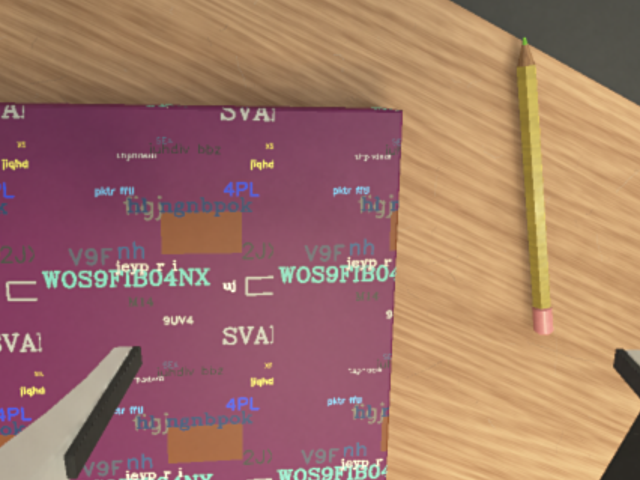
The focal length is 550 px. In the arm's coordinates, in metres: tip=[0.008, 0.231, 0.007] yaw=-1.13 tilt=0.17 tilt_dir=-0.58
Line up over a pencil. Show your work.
Pencil: pixel (534, 191)
Where the gripper would land: (333, 267)
Gap right in the image ≈ 0.082 m
Gap up in the image ≈ 0.021 m
Image right, in the arm's axes = (cos(yaw), sin(yaw)) = (cos(-1.13), sin(-1.13)) = (0.427, -0.904)
Image up, in the arm's axes = (-sin(yaw), cos(yaw)) = (0.904, 0.427)
Move = gap right × image right + gap up × image up = 0.082 × (0.427, -0.904) + 0.021 × (0.904, 0.427) = (0.054, -0.065) m
Target = tip + move = (0.008, 0.231) + (0.054, -0.065) = (0.062, 0.166) m
Distance to move = √(0.054² + (-0.065)²) = 0.085 m
Lined up already (within 0.02 m)? 0.085 ≥ 0.02, so no
